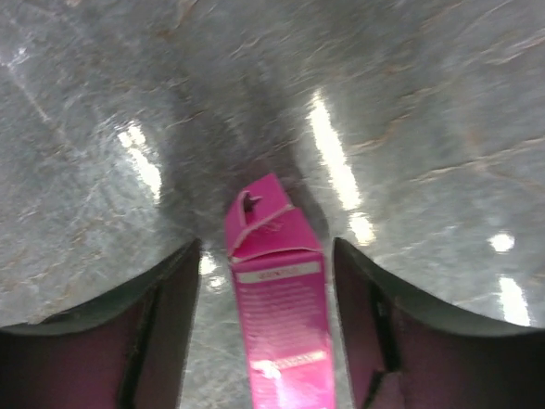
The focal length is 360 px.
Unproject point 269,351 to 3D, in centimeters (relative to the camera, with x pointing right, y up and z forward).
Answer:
(-0.1, -5.2, 12.8)

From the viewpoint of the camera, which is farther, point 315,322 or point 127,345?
point 315,322

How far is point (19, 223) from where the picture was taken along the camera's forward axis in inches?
5.64

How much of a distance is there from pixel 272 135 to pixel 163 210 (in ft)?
0.18

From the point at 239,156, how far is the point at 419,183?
7.8 cm

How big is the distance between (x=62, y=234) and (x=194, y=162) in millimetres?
62

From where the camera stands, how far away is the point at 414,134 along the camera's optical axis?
5.84 inches

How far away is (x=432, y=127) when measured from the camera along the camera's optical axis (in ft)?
0.49

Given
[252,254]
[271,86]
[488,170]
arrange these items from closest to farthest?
[252,254], [271,86], [488,170]

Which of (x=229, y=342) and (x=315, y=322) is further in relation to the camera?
(x=229, y=342)

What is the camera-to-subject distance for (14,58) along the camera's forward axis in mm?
124

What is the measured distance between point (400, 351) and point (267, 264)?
0.05 meters

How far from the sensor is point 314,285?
0.12 m

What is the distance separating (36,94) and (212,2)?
0.07 meters

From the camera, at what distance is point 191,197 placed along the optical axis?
0.483 feet

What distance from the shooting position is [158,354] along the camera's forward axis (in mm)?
93

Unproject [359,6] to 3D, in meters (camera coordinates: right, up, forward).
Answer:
(0.031, 0.071, 0.130)

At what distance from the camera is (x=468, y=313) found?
7.7 cm

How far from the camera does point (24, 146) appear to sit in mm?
133

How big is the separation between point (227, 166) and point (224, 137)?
0.01 m

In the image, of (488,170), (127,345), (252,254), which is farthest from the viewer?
(488,170)

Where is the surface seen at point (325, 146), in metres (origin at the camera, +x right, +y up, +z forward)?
(0.021, 0.023, 0.146)

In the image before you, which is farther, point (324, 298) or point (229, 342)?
point (229, 342)
